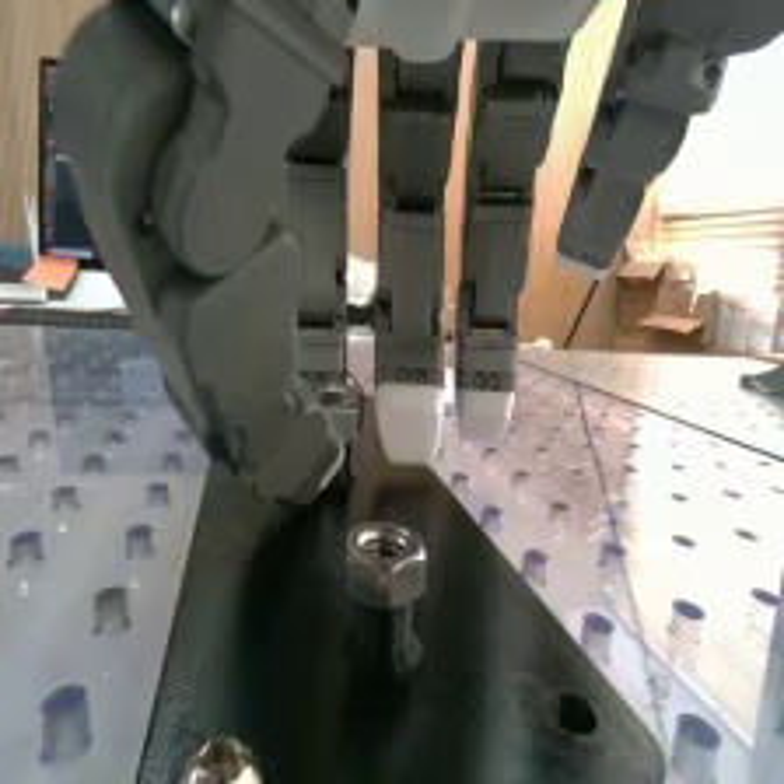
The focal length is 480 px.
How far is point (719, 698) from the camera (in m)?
0.087
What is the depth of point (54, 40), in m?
2.327
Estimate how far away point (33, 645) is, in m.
0.086
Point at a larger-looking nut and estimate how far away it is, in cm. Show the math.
Location: (386, 561)
Opposite edges: (386, 523), (386, 607)
Size in the image = 607 - 523 = 84 px
Physical size: about 1.3 cm
Depth = focal length * physical size / size in the image = 480 * 1.3 / 84 = 7.4 cm
